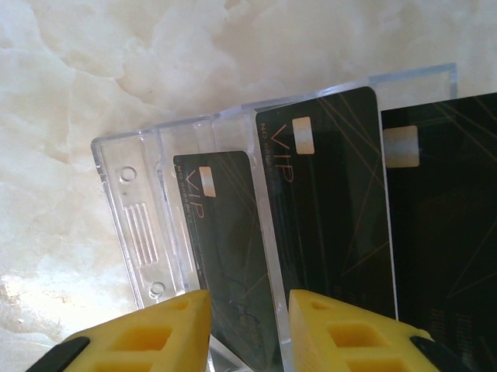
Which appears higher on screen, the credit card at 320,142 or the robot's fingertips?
the credit card at 320,142
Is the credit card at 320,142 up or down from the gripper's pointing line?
up
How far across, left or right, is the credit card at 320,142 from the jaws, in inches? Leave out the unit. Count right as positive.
0.8
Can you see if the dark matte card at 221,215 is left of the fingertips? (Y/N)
Y
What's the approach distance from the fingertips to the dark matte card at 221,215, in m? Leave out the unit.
0.034
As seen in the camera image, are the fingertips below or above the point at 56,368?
above
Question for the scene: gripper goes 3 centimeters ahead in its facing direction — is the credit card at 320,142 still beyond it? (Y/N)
N
